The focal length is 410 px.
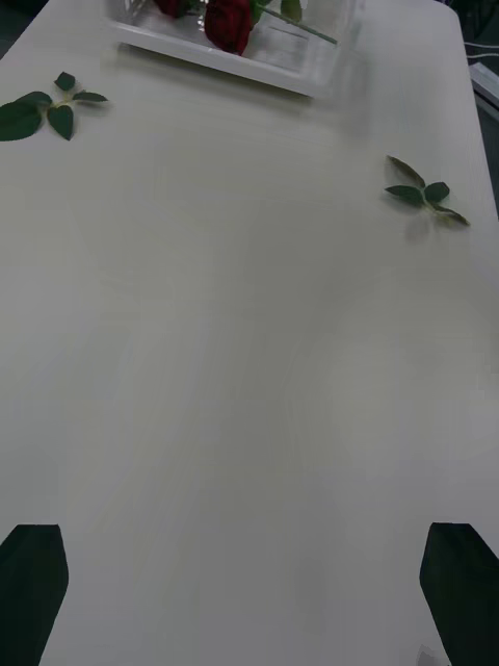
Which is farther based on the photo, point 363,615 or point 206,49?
point 206,49

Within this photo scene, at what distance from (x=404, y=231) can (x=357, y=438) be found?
0.955 feet

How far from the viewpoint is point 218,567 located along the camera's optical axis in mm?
323

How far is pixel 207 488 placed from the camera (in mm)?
348

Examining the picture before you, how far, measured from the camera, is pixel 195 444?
0.363 meters

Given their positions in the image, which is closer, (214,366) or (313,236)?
(214,366)

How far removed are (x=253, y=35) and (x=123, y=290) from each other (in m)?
0.535

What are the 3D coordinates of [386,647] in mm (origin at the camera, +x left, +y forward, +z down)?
(-110, 318, 248)

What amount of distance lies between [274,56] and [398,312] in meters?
0.482

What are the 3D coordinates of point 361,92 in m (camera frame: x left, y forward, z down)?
(-0.187, 0.661, -0.395)

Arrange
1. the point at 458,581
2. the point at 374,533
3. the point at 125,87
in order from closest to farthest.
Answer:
the point at 458,581, the point at 374,533, the point at 125,87

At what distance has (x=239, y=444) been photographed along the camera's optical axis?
1.213 feet

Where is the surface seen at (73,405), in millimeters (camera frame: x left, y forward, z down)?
(154, 360, 64)

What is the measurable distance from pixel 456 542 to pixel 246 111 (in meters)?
0.618

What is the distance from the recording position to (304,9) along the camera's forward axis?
0.705 metres

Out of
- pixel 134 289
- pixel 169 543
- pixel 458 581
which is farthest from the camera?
pixel 134 289

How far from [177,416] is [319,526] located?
0.157m

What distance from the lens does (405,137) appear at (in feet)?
2.056

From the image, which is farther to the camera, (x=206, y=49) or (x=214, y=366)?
(x=206, y=49)

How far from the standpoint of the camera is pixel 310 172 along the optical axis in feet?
1.807

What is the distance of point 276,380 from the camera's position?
40.4cm

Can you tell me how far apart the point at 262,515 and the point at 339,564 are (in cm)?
7.5

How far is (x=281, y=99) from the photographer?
615mm
